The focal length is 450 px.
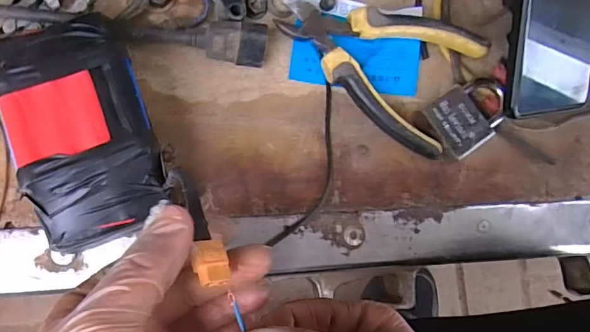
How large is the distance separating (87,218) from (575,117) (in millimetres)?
371

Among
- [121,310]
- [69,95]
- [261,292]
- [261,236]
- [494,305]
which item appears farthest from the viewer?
[494,305]

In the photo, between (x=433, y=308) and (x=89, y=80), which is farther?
(x=433, y=308)

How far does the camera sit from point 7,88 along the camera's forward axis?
0.23m

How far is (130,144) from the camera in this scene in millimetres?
240

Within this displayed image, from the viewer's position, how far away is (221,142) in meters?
0.32

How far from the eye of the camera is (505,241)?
354 mm

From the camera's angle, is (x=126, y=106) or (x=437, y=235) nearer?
(x=126, y=106)

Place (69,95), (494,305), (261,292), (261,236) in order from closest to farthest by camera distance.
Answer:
(261,292), (69,95), (261,236), (494,305)

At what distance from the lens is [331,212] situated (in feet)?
1.07

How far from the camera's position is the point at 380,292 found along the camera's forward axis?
373 mm

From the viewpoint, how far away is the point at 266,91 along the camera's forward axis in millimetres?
334

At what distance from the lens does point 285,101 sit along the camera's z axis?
336mm

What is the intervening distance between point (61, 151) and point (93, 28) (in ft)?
0.27

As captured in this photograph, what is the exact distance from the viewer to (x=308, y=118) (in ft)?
1.10

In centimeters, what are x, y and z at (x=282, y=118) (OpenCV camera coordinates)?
(-1.0, -3.4, 33.2)

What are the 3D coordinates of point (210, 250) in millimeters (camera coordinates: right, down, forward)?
(-38, 38, 199)

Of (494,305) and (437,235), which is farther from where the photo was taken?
(494,305)

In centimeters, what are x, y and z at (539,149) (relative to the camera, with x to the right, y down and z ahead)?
(18.7, -1.1, 37.0)

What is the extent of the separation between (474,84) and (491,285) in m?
0.43

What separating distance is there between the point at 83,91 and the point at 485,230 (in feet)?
0.97

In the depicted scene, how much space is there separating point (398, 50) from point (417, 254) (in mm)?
155

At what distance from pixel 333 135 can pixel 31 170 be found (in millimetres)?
202
